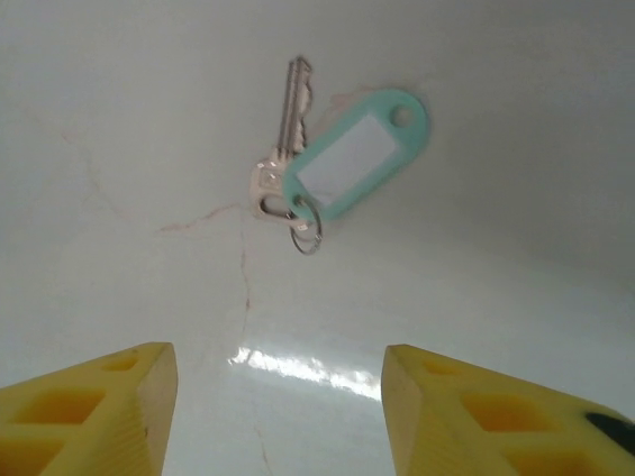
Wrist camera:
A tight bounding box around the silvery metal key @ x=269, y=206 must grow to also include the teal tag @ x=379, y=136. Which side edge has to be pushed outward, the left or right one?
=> Right.
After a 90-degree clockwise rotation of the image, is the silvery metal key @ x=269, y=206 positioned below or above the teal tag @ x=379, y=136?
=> Above.
